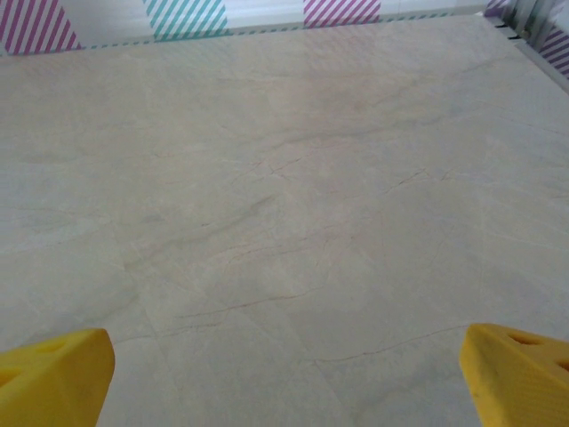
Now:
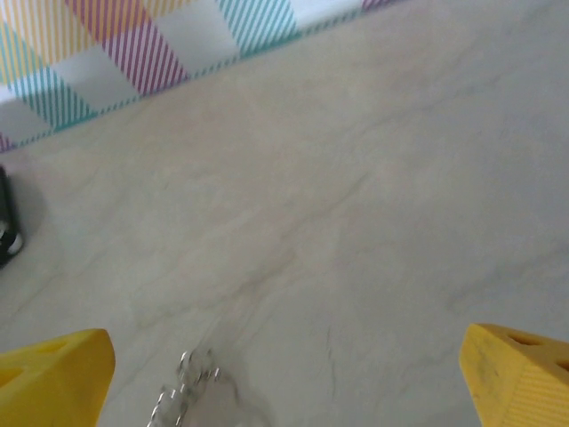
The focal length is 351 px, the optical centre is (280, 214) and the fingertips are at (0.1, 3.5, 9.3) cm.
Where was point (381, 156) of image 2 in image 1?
[294, 177]
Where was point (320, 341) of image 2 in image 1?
out of view
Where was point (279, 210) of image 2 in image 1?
[136, 226]
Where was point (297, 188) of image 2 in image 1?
[171, 199]
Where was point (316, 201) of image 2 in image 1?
[193, 222]
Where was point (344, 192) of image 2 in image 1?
[234, 215]
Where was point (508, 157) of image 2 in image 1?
[449, 205]
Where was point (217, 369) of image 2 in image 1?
out of view
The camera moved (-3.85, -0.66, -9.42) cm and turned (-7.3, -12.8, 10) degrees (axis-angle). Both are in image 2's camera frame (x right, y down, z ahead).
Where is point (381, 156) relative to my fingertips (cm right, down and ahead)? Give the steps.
Match in image 1: (294, 177)
Lens distortion: small
Without the rotation = (294, 177) rotated by (7.3, 12.8, -10) degrees = (364, 120)
Disparity in y = 120 - 156 = -36 px
Pixels from centre = 120 - 214 = -94 px
Depth = (focal length · move down - pixels from centre · move ahead) / disparity = (351 · (-0.66) - (-94) · (-9.42)) / (-36) = (-231.66 - 885.48) / (-36) = -1117.14 / (-36) = 31.0 cm
Right of the camera = (x - centre x) · depth / focal length = (381 - 280) · 31.0 / 351 = 8.9 cm
Down from the camera = (y - centre y) · depth / focal length = (156 - 214) · 31.0 / 351 = -5.1 cm
From the fingertips = (right, down, depth) - fingertips = (8.9, -5.1, 31.0) - (0.1, 3.5, 9.3) = (8.8, -8.6, 21.7) cm
Between the fingers? no
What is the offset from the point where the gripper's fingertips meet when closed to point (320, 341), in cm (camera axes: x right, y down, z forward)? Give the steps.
Match in image 1: out of view, so can't triangulate
Depth ≈ 25.0 cm
Right of the camera = (x - centre x) · depth / focal length = (320 - 280) · 25.0 / 351 = 2.8 cm
Down from the camera = (y - centre y) · depth / focal length = (341 - 214) · 25.0 / 351 = 9.0 cm
From the fingertips = (right, down, depth) - fingertips = (2.8, 9.0, 25.0) - (0.1, 3.5, 9.3) = (2.7, 5.5, 15.7) cm
Between the fingers? no
